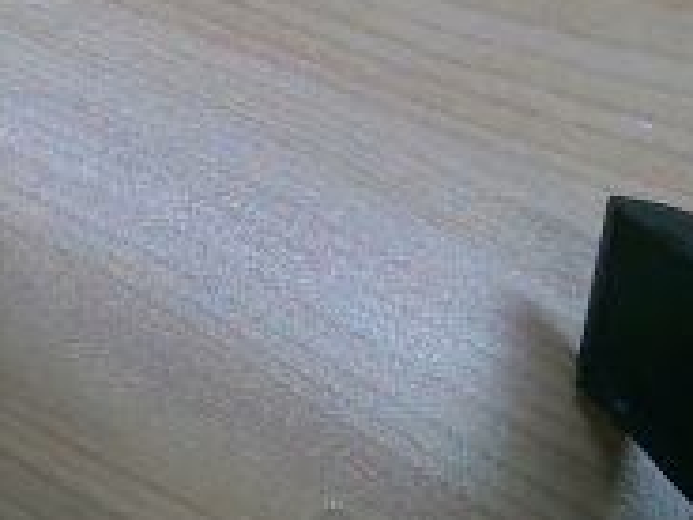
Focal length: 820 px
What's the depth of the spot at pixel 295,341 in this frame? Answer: 4.4 inches or so.
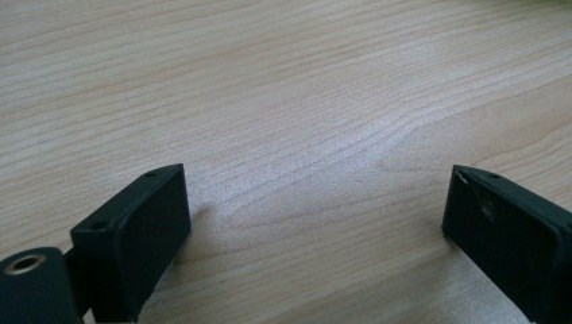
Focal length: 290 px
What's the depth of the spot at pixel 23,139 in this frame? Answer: 4.8 inches or so.
